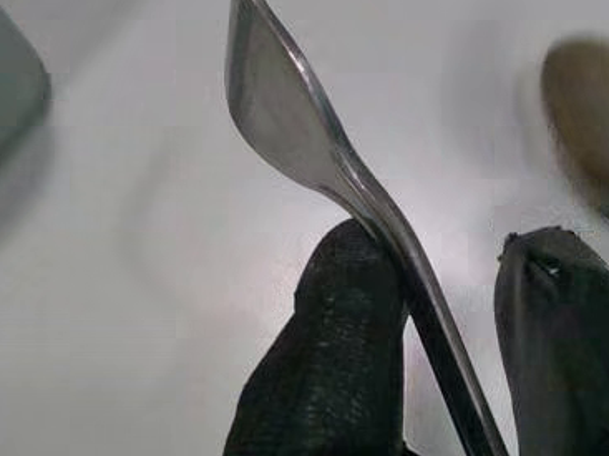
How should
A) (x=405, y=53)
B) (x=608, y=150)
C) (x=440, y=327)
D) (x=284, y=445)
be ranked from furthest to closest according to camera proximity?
(x=405, y=53) → (x=608, y=150) → (x=440, y=327) → (x=284, y=445)

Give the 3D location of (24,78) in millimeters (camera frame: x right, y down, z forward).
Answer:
(-88, -48, 226)

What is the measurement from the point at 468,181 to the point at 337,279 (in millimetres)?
107

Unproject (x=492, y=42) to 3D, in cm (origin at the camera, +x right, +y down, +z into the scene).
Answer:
(5.7, -5.6, 19.8)

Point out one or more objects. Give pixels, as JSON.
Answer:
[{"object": "silver fork", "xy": [292, 97]}]

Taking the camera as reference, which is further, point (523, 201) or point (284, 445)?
point (523, 201)

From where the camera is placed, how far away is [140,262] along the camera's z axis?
0.646ft

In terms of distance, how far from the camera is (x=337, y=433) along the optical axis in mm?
63

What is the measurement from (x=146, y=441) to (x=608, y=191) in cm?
12.7

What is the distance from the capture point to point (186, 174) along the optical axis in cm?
20.7

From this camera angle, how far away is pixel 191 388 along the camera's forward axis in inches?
6.76

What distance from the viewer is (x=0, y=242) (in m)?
0.218

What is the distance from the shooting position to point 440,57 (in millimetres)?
200

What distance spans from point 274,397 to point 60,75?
215mm

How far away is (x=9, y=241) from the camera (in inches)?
8.56

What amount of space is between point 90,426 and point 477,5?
16.3 centimetres

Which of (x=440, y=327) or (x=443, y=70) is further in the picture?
(x=443, y=70)

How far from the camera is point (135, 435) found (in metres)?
0.170
